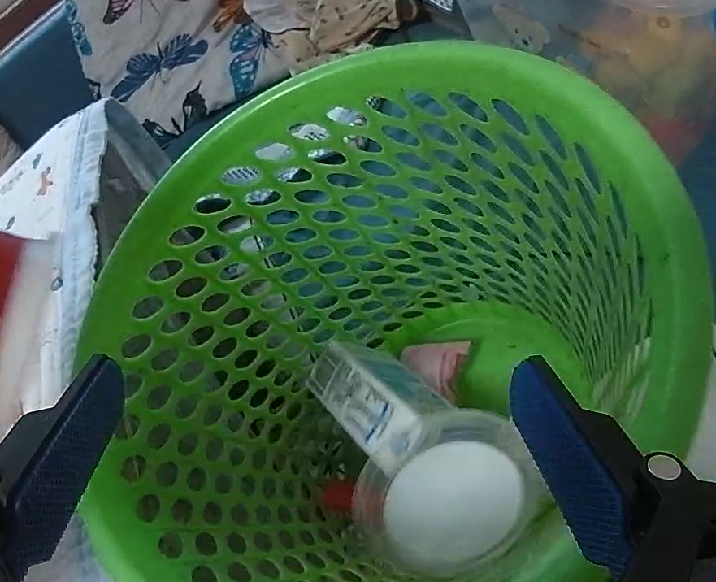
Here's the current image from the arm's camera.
> Where along the depth axis is the surface at (540, 396), counting from the camera?
about 103 millimetres
> Relative to the camera, is the surface at (312, 308) nearer than the surface at (462, 50)? Reply YES or NO.
NO
> What is the direct line distance between the surface at (462, 50) and the surface at (4, 144)?
about 1236 millimetres
> closer one? the surface at (4, 144) / the surface at (145, 566)
the surface at (145, 566)
> depth check: the surface at (481, 216) beyond the surface at (114, 412)? Reply YES or NO.
YES
> How far apart, point to point, are the surface at (540, 396) and the surface at (312, 308)?
about 256 millimetres
> Taking depth into account, what's the distance between the surface at (481, 216) and the surface at (145, 566)?
about 252 millimetres
